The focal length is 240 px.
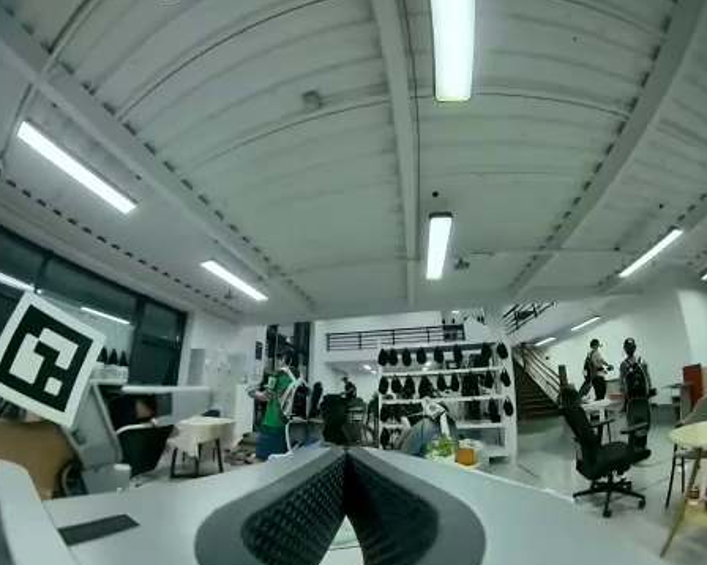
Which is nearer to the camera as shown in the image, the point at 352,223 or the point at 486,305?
the point at 352,223

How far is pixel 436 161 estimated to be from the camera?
75.97 inches

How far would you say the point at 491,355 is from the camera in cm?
323.0

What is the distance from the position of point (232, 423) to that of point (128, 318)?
2542 millimetres

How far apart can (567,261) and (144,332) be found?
687.8cm

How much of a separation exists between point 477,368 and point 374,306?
2120 mm

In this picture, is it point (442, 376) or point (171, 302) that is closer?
point (442, 376)

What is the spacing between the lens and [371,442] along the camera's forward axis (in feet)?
10.27

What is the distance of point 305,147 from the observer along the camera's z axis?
1819mm

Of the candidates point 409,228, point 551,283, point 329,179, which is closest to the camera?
point 329,179

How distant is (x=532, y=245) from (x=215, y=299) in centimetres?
537.6

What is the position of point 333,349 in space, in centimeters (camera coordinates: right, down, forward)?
(-47.7, 159.8, 552.5)

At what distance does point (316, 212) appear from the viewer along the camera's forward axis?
2.49m

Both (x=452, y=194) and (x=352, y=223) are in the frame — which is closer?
(x=452, y=194)

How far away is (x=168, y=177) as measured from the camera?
1780mm

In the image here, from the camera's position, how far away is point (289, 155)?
1.87m

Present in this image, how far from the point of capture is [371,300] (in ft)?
14.90

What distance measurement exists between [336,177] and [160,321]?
12.776 feet

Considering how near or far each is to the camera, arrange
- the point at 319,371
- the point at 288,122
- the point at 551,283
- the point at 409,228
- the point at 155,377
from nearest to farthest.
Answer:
1. the point at 288,122
2. the point at 409,228
3. the point at 155,377
4. the point at 551,283
5. the point at 319,371

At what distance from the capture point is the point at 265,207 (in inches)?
93.86

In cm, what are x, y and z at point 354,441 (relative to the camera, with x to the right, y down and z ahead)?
(1.7, 230.4, 299.5)

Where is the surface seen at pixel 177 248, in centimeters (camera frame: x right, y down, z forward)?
(-234.0, -54.0, 282.3)

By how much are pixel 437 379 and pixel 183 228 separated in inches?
154.03
